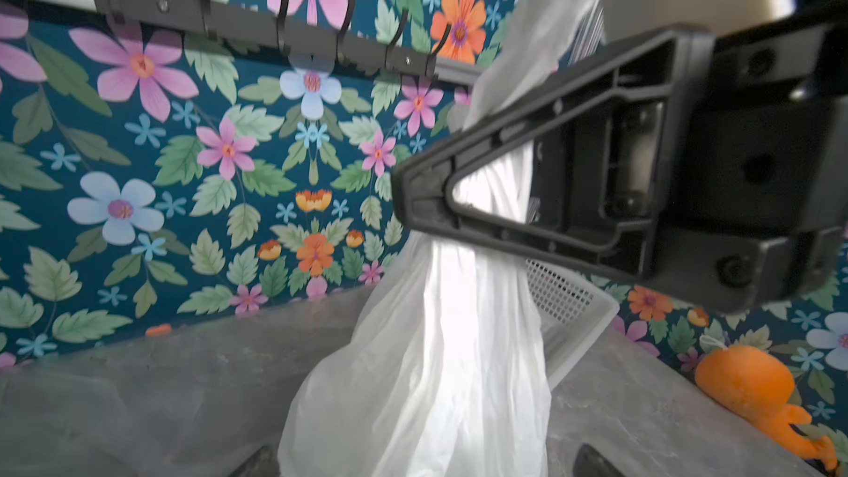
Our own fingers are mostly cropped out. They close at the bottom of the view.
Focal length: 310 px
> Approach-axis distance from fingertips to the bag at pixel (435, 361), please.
19 millimetres
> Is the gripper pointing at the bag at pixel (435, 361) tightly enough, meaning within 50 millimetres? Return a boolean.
true
